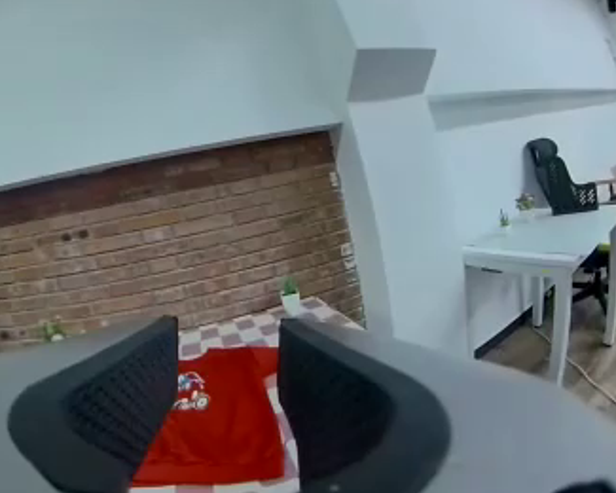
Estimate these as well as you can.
In camera coordinates, the point at (279, 158) has a depth of 112.2 centimeters.
The camera sees the point at (10, 160) at a depth of 60.2 centimeters.
In this image, the depth of the point at (266, 215) is roughly 112.5 centimeters.
Measured from the camera, the point at (279, 222) is 114.9 centimeters away.
Taking depth into account, the point at (110, 308) and the point at (279, 222) are 74.0 centimeters apart.
